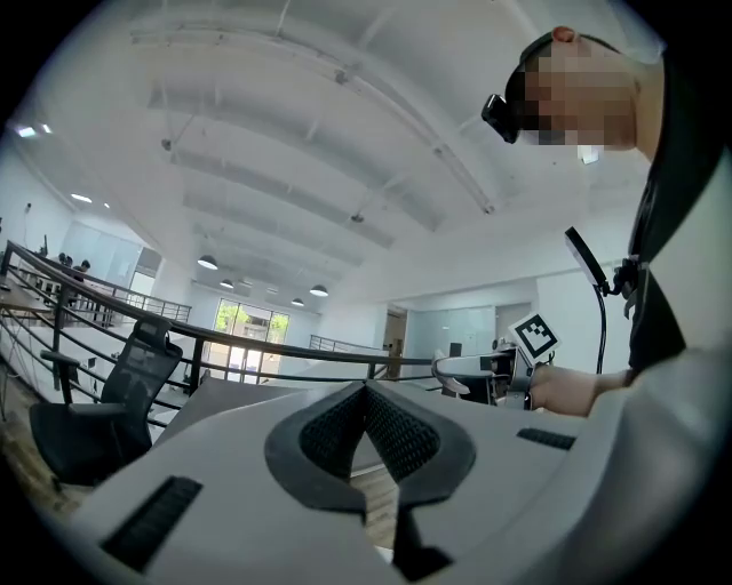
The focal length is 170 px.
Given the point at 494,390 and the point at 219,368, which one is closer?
the point at 494,390

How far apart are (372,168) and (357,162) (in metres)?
0.259

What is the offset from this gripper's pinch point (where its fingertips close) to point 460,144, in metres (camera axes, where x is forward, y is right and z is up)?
(1.499, 1.168, 1.957)

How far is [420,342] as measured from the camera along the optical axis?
556.4 centimetres

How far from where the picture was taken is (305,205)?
3.514m

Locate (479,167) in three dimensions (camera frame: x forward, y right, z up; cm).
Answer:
(183.4, 157.3, 179.1)

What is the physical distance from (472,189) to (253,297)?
790.1cm

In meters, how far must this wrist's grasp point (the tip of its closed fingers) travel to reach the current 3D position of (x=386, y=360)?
1.712

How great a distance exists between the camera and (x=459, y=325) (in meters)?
4.668

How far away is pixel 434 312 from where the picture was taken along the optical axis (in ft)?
17.852

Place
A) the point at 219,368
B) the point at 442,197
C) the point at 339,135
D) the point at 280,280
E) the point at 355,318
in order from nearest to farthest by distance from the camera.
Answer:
the point at 219,368, the point at 339,135, the point at 442,197, the point at 355,318, the point at 280,280

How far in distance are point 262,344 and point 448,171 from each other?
9.672 ft

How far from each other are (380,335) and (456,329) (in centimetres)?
225.5

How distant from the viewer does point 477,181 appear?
202.5 cm

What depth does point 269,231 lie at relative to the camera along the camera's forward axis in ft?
14.429

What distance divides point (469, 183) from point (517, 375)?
2.922 metres

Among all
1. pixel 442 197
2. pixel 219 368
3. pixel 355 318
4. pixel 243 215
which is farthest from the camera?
pixel 355 318

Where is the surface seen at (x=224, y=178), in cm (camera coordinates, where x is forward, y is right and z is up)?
(259.1, -293.8, 243.2)

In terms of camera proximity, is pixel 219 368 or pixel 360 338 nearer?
pixel 219 368

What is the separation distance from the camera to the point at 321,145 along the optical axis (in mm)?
2137

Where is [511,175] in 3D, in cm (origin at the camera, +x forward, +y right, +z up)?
(181.2, 215.1, 179.0)

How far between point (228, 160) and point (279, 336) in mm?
6516

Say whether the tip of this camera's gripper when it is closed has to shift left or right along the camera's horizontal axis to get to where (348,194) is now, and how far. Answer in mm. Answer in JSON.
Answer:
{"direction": "left", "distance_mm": 384}

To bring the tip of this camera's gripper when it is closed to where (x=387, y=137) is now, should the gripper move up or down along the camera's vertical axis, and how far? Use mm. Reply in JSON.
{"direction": "up", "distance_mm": 2252}

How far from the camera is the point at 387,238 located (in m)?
4.558

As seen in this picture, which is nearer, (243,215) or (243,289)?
(243,215)

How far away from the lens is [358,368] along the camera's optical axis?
3.207m
